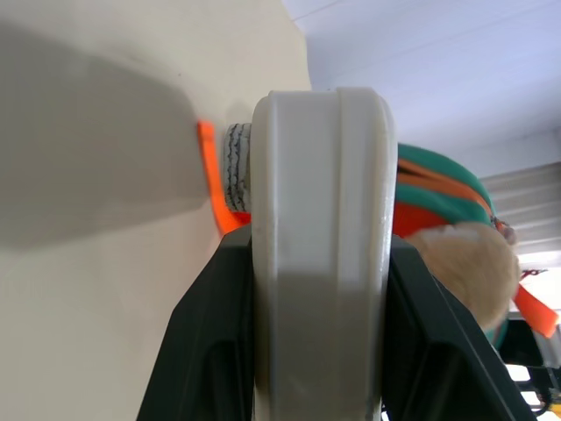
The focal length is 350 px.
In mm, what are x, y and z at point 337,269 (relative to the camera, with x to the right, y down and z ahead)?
(11, 11, 65)

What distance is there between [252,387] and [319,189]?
0.137 ft

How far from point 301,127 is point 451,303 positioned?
43 mm

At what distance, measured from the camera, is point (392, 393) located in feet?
0.21

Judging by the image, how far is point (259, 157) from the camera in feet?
0.22

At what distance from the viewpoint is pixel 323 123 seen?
6.6cm

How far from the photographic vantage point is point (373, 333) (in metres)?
0.07

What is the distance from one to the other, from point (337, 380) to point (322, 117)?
5.1 cm

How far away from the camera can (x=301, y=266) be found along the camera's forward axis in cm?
6.5

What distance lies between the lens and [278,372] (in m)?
0.07

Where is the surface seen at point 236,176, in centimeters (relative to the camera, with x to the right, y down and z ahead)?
(-1.0, -0.8, 7.6)

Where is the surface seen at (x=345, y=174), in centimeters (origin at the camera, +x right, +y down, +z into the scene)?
(1.2, -0.7, 6.5)

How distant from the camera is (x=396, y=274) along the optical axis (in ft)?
0.22

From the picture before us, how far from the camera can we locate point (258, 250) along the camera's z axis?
2.63 inches

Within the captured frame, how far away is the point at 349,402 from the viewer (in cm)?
6.8
